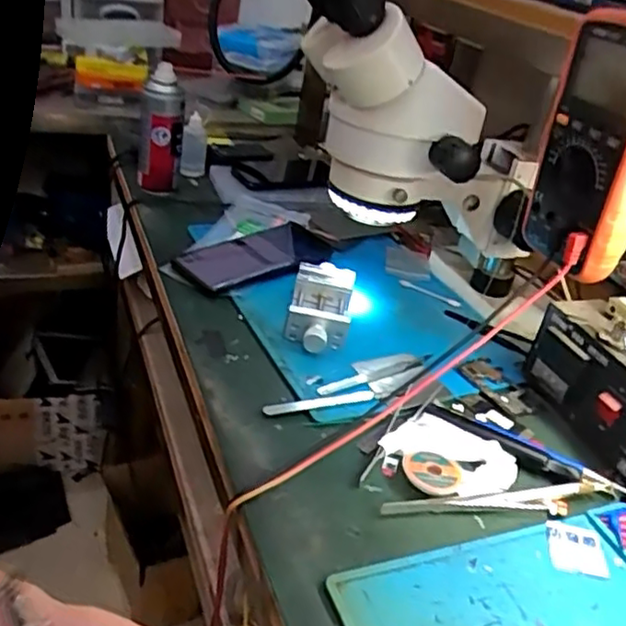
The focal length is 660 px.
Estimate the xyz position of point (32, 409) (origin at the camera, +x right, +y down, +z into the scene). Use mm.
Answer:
(-533, 183, 1252)

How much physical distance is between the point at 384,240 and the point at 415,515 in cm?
44.8

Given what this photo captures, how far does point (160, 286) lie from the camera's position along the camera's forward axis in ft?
2.149

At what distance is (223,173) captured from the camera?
0.883 m

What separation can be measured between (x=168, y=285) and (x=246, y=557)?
314 millimetres

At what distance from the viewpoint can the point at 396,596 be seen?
1.279ft

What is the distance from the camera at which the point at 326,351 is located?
58.3cm

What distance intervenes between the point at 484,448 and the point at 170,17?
3.268ft

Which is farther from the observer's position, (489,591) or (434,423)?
(434,423)

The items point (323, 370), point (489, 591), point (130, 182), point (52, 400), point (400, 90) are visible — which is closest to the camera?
point (489, 591)

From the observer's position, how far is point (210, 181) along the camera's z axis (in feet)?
2.890

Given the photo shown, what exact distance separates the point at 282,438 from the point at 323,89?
74.0 cm

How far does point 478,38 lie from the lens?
25.28 inches

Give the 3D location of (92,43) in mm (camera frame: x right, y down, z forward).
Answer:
(-324, -395, 966)

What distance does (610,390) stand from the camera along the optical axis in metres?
0.506

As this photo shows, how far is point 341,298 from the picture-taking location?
638 millimetres

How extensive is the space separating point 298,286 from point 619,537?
0.344 m

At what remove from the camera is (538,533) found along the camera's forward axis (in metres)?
0.456

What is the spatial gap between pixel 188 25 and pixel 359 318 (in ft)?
2.487

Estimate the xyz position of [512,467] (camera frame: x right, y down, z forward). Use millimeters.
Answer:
(149, 116, 493)

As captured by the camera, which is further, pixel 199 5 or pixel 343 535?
pixel 199 5

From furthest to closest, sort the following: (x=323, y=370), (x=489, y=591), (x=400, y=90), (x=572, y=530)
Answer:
(x=323, y=370), (x=400, y=90), (x=572, y=530), (x=489, y=591)
